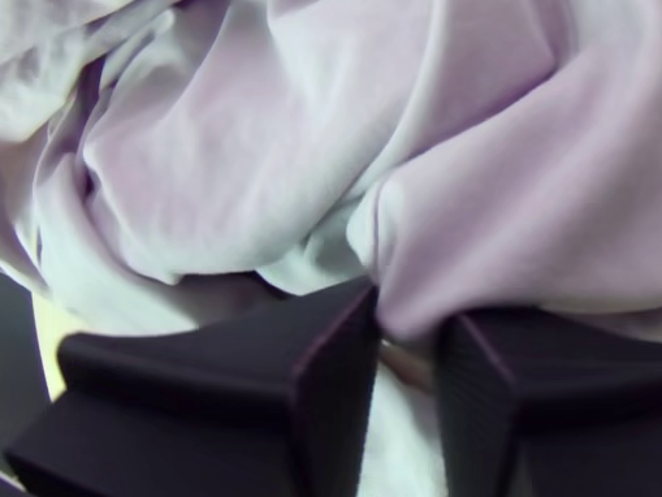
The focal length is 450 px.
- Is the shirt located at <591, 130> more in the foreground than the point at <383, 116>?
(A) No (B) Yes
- B
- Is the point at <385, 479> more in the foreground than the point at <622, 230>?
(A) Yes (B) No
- B
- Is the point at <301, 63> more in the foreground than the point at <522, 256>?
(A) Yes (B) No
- B
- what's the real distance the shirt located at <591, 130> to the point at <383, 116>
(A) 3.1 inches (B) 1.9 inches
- B
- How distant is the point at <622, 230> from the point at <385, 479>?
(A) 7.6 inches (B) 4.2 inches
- B
